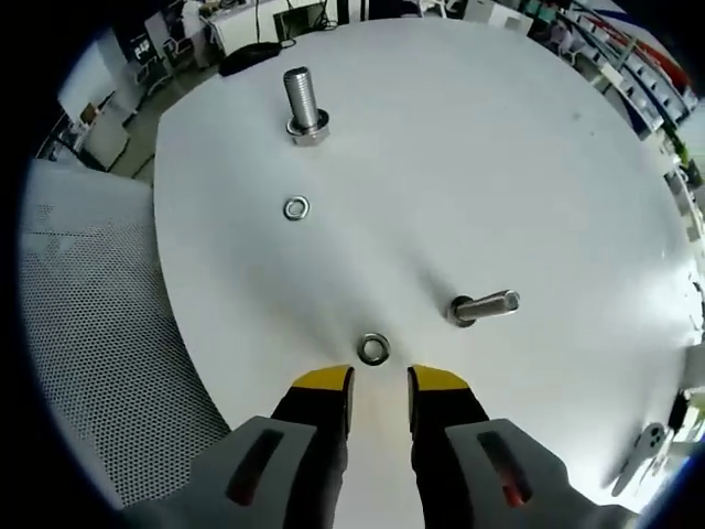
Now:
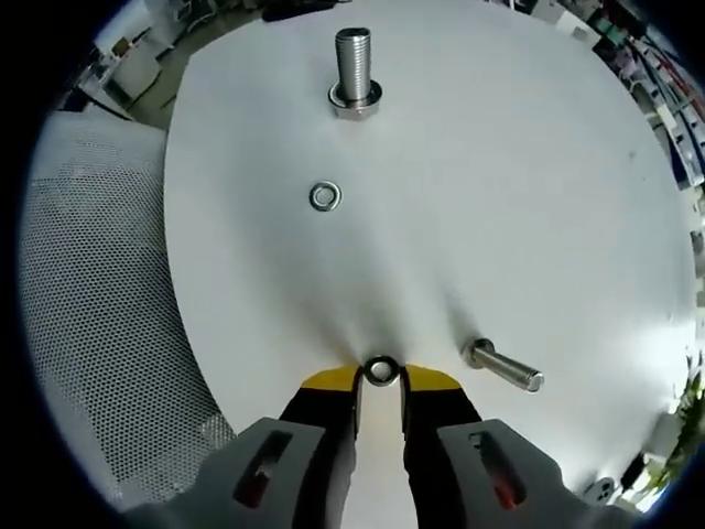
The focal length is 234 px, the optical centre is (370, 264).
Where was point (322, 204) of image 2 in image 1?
[294, 215]
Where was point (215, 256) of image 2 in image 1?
[206, 278]
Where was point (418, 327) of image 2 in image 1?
[399, 303]
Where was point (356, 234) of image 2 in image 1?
[327, 233]
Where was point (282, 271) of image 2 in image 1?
[268, 278]
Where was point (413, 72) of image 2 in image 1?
[355, 94]
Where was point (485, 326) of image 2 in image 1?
[464, 291]
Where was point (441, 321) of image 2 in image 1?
[420, 293]
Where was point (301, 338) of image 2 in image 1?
[293, 336]
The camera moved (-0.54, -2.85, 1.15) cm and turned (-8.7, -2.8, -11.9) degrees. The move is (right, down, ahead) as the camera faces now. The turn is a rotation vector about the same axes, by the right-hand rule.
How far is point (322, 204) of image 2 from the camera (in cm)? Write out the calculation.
Same point in image 1: (294, 215)
Lens distortion: small
Corrected for the turn = (294, 215) rotated by (8.7, 2.8, 11.9) degrees = (319, 163)
Shift in y = 163 − 204 = -41 px
Pixels from centre = 163 − 264 = -101 px
Depth = (focal length × move down − pixels from centre × move ahead) / shift = (234 × (-2.85) − (-101) × 1.15) / (-41) = (-666.9 − (-116.15)) / (-41) = -550.75 / (-41) = 13.4 cm
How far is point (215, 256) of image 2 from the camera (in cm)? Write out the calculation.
Same point in image 1: (206, 278)
Lens distortion: too large to triangulate
Estimated depth ≈ 12.7 cm
